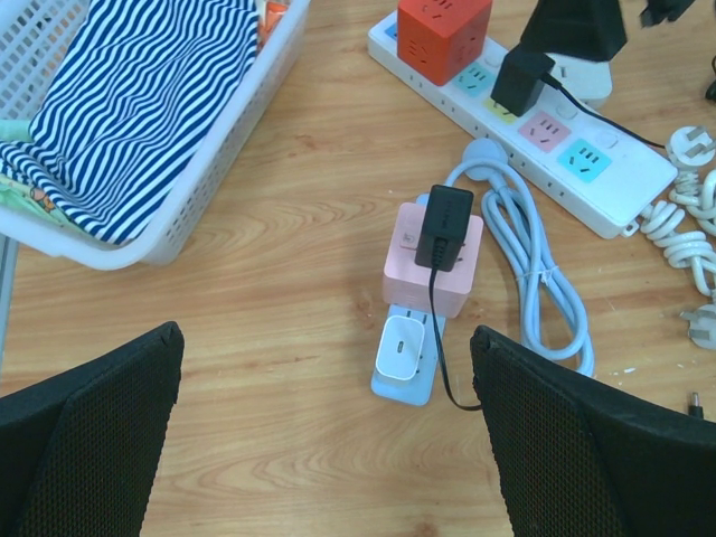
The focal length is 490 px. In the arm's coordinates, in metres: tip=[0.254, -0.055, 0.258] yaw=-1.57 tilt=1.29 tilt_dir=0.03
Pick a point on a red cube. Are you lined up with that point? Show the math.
Red cube: pixel (441, 25)
Where the gripper would land if lowered vertically: (358, 424)
Gap right in the picture ≈ 0.076 m
Gap up in the picture ≈ 0.304 m
Picture right, in the arm's axes = (cos(yaw), sin(yaw)) = (cos(-1.57), sin(-1.57)) = (0.001, -1.000)
Picture up, in the arm's axes = (-sin(yaw), cos(yaw)) = (1.000, 0.001)
Move = gap right * picture right + gap up * picture up = 0.076 * (0.001, -1.000) + 0.304 * (1.000, 0.001) = (0.304, -0.076) m
Target = tip + move = (0.254, -0.055) + (0.304, -0.076) = (0.558, -0.131) m
Distance to move = sqrt(0.304^2 + (-0.076)^2) = 0.313 m
Lined up (within 0.02 m)? 0.313 >= 0.02, so no
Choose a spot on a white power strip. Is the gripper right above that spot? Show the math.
White power strip: pixel (602, 173)
Where the gripper would land if lowered vertically: (358, 424)
Gap right in the picture ≈ 0.207 m
Gap up in the picture ≈ 0.196 m
Picture right, in the arm's axes = (cos(yaw), sin(yaw)) = (cos(-1.57), sin(-1.57)) = (0.001, -1.000)
Picture up, in the arm's axes = (-sin(yaw), cos(yaw)) = (1.000, 0.001)
Move = gap right * picture right + gap up * picture up = 0.207 * (0.001, -1.000) + 0.196 * (1.000, 0.001) = (0.196, -0.207) m
Target = tip + move = (0.254, -0.055) + (0.196, -0.207) = (0.450, -0.262) m
Distance to move = sqrt(0.196^2 + (-0.207)^2) = 0.285 m
Lined up (within 0.02 m)? 0.285 >= 0.02, so no
